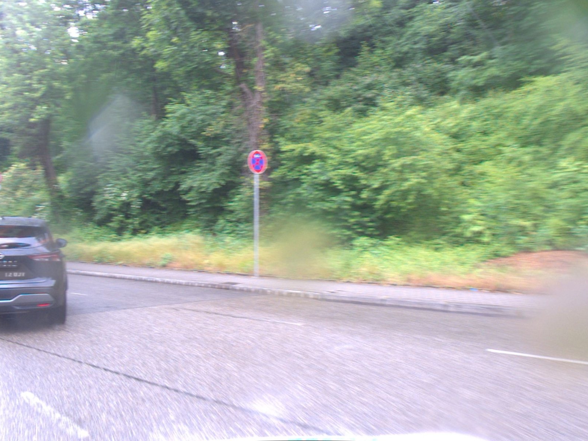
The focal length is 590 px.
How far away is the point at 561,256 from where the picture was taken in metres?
13.5

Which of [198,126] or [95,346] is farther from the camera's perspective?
[198,126]

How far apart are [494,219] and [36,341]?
11.7m

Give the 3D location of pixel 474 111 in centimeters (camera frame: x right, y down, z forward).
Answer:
(645, -371, 2113)

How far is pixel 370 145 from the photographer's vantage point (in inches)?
670

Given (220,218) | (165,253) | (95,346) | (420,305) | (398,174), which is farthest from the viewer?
(220,218)

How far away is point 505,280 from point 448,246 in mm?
3886

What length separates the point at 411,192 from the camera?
15980 mm

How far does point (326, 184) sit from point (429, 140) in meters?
3.24

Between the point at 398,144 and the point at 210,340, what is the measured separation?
1014 centimetres

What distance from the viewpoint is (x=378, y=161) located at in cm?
1695

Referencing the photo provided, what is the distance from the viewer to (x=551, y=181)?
16.6 metres

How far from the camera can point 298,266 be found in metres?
15.3

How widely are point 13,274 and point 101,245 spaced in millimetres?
14334

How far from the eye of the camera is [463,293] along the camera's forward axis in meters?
11.7

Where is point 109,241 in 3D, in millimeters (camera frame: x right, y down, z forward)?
(-8027, 893, 25973)

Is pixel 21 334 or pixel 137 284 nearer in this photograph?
pixel 21 334

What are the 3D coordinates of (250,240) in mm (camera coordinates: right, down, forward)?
(-1514, 648, 20630)

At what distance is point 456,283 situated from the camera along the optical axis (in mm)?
12390

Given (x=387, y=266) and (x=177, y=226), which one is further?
(x=177, y=226)

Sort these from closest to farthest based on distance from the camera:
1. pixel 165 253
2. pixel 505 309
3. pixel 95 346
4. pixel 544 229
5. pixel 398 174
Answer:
pixel 95 346
pixel 505 309
pixel 544 229
pixel 398 174
pixel 165 253

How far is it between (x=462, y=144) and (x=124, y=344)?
15.6m

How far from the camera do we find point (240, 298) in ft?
41.8
